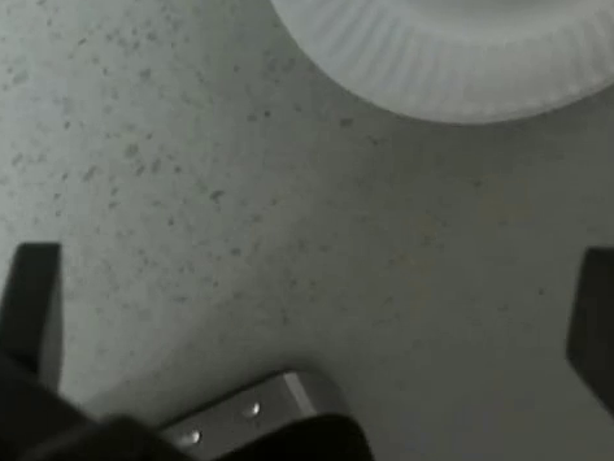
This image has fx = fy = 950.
From the viewpoint of this photo, the spot at <223, 418> is 41.8cm away.
As for the spot at <457, 25> and the spot at <282, 333>, the farther away is the spot at <282, 333>.
Straight-line distance, the spot at <282, 333> to the spot at <339, 51>: 14.4cm.
The picture puts the spot at <419, 39> at a depth of 35.5cm.
Measured point to point, the spot at <419, 39> and the spot at <223, 418> are 18.1cm apart.
Of the spot at <339, 51> and the spot at <391, 172>, the one with the larger depth is the spot at <391, 172>.
The estimated depth of the spot at <175, 192> from the camera is 35.5cm.
